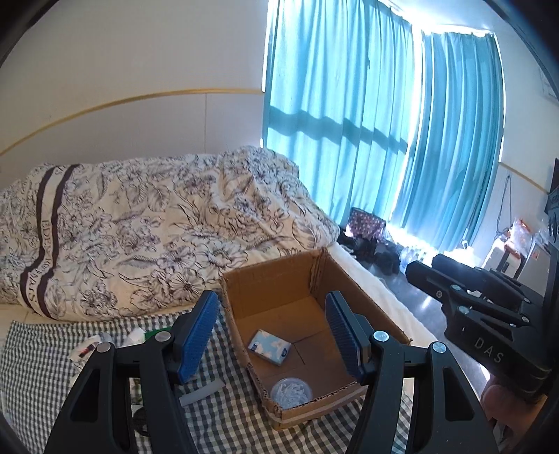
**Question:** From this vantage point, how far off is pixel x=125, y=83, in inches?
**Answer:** 27.8 inches

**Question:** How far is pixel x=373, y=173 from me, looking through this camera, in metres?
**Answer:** 1.741 metres

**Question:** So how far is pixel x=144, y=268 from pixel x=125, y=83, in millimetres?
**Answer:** 1027 millimetres

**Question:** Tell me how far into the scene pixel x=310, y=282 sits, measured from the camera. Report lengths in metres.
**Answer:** 0.494 metres

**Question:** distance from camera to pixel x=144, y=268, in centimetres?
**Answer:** 46.6 centimetres

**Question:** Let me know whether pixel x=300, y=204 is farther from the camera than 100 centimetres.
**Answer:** no

